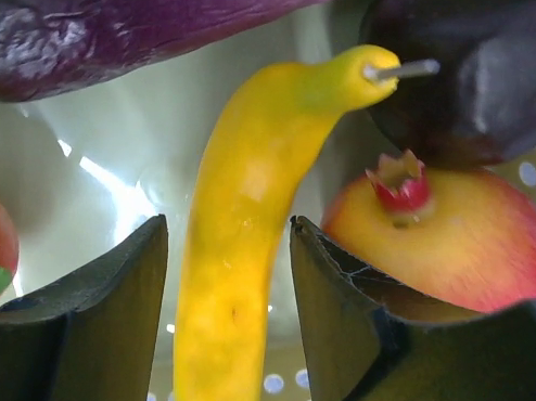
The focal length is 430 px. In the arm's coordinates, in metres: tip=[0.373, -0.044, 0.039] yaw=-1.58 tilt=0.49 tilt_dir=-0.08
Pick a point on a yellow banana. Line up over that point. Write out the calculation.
Yellow banana: at (250, 194)
Spot straight below the gripper: (227, 221)
Error right in the picture ≈ 0.007 m
Error up in the picture ≈ 0.015 m
Picture right, in the arm's axes = (cos(yaw), sin(yaw)) = (cos(-1.58), sin(-1.58)) = (-0.009, -1.000)
Picture up, in the arm's axes = (-sin(yaw), cos(yaw)) = (1.000, -0.009)
Move = error right × picture right + error up × picture up = 0.007 × (-0.009, -1.000) + 0.015 × (1.000, -0.009) = (0.015, -0.007) m
Target = tip + move = (0.373, -0.044) + (0.015, -0.007) = (0.388, -0.051) m
Length of the move = √(0.015² + (-0.007)²) = 0.017 m
Lined up before moving (within 0.02 m)? 0.017 < 0.02, so yes
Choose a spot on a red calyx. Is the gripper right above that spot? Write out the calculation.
Red calyx: at (403, 193)
Spot straight below the gripper: (227, 221)
Error right in the picture ≈ 0.049 m
Error up in the picture ≈ 0.022 m
Picture right, in the arm's axes = (cos(yaw), sin(yaw)) = (cos(-1.58), sin(-1.58)) = (-0.009, -1.000)
Picture up, in the arm's axes = (-sin(yaw), cos(yaw)) = (1.000, -0.009)
Move = error right × picture right + error up × picture up = 0.049 × (-0.009, -1.000) + 0.022 × (1.000, -0.009) = (0.022, -0.049) m
Target = tip + move = (0.373, -0.044) + (0.022, -0.049) = (0.395, -0.093) m
Length of the move = √(0.022² + (-0.049)²) = 0.054 m
Lined up (within 0.02 m)? 0.054 ≥ 0.02, so no
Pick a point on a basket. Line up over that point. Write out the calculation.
Basket: at (103, 140)
Spot straight below the gripper: (227, 221)
Error right in the picture ≈ -0.047 m
Error up in the picture ≈ 0.023 m
Picture right, in the arm's axes = (cos(yaw), sin(yaw)) = (cos(-1.58), sin(-1.58)) = (-0.009, -1.000)
Picture up, in the arm's axes = (-sin(yaw), cos(yaw)) = (1.000, -0.009)
Move = error right × picture right + error up × picture up = -0.047 × (-0.009, -1.000) + 0.023 × (1.000, -0.009) = (0.023, 0.047) m
Target = tip + move = (0.373, -0.044) + (0.023, 0.047) = (0.396, 0.003) m
Length of the move = √(0.023² + 0.047²) = 0.052 m
Lined up before moving (within 0.02 m)? 0.052 ≥ 0.02, so no
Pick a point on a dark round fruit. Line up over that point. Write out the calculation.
Dark round fruit: at (483, 53)
Spot straight below the gripper: (227, 221)
Error right in the picture ≈ 0.059 m
Error up in the picture ≈ 0.062 m
Picture right, in the arm's axes = (cos(yaw), sin(yaw)) = (cos(-1.58), sin(-1.58)) = (-0.009, -1.000)
Picture up, in the arm's axes = (-sin(yaw), cos(yaw)) = (1.000, -0.009)
Move = error right × picture right + error up × picture up = 0.059 × (-0.009, -1.000) + 0.062 × (1.000, -0.009) = (0.061, -0.060) m
Target = tip + move = (0.373, -0.044) + (0.061, -0.060) = (0.434, -0.104) m
Length of the move = √(0.061² + (-0.060)²) = 0.086 m
Lined up before moving (within 0.02 m)? 0.086 ≥ 0.02, so no
